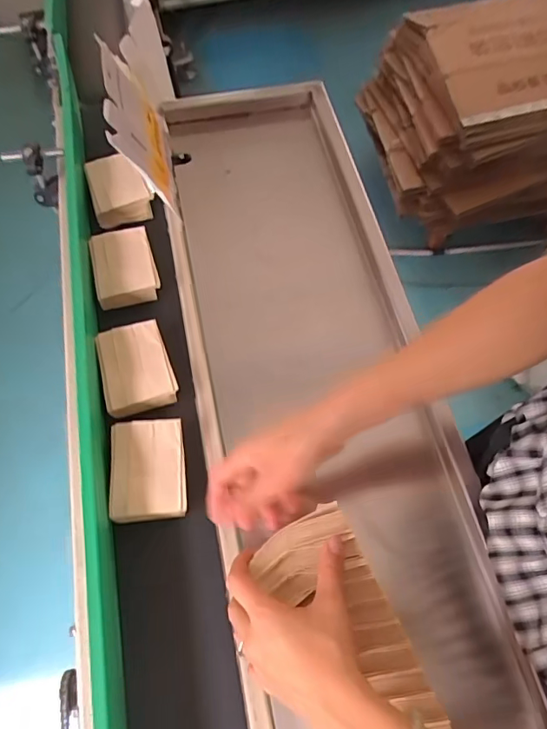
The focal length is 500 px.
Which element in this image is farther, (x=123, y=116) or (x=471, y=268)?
(x=471, y=268)

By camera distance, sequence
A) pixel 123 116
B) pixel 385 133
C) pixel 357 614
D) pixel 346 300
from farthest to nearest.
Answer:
pixel 385 133, pixel 346 300, pixel 123 116, pixel 357 614

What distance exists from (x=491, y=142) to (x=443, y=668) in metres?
1.43

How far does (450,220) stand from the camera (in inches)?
65.96

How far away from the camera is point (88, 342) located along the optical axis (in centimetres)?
57.9

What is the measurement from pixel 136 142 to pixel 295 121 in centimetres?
31.4

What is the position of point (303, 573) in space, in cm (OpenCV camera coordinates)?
(2.5, 17.7, 39.7)

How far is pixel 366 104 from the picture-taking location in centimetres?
184.3

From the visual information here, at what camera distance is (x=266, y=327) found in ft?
3.91

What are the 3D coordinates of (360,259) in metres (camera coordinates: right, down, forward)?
(0.194, -0.224, 1.154)

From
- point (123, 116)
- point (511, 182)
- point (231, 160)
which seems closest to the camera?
point (123, 116)

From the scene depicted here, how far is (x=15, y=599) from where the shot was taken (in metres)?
1.95

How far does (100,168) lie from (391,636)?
70.9cm

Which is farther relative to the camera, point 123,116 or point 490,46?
point 490,46

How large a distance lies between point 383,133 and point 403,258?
400 mm

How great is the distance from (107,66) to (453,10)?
1428 millimetres

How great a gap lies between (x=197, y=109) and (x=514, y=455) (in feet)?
2.31

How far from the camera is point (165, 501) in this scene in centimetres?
48.2

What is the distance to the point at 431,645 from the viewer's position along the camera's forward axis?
0.57 m

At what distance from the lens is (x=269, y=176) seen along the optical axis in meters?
0.97

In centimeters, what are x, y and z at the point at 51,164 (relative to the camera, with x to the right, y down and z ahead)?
(-32.6, -28.6, 78.2)

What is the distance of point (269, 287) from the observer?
114.1cm

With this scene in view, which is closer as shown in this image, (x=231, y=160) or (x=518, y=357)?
(x=518, y=357)
